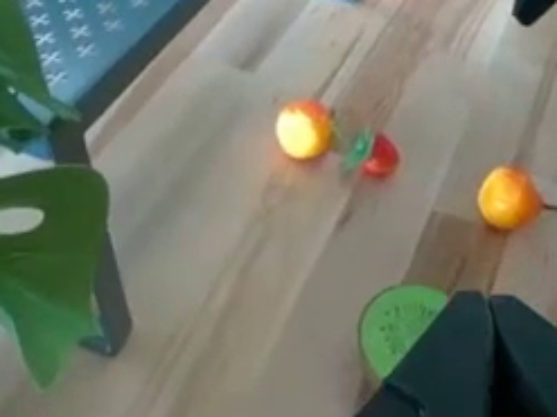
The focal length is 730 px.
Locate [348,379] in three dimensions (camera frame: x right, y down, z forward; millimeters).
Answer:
(31, 76, 322)

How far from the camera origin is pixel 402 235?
376 mm

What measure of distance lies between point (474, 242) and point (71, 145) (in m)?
0.21

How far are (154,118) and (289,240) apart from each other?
11.7cm

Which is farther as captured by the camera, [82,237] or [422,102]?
[422,102]

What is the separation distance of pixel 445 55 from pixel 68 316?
350 millimetres

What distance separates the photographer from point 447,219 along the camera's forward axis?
0.38 meters

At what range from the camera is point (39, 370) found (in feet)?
0.55

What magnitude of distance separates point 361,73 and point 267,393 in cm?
22.7

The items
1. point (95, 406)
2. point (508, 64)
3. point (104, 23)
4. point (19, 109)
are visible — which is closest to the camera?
point (19, 109)

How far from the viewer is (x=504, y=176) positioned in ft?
1.22

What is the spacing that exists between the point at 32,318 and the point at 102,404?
0.15m

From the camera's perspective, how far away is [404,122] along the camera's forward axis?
1.421 ft

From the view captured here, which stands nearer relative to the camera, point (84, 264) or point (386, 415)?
point (386, 415)

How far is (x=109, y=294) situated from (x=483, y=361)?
0.25 metres

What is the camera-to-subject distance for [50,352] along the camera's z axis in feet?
0.59

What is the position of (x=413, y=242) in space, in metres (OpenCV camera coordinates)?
(0.070, 0.017, 0.373)

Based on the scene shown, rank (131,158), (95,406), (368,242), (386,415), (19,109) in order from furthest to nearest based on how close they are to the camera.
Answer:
(131,158)
(368,242)
(95,406)
(19,109)
(386,415)

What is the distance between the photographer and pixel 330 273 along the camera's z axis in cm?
36.1

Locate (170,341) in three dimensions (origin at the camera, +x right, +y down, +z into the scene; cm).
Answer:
(-4.6, 5.9, 33.9)

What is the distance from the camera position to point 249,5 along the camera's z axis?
20.12 inches

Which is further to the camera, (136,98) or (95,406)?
(136,98)

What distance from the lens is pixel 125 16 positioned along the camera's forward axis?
10.66 inches
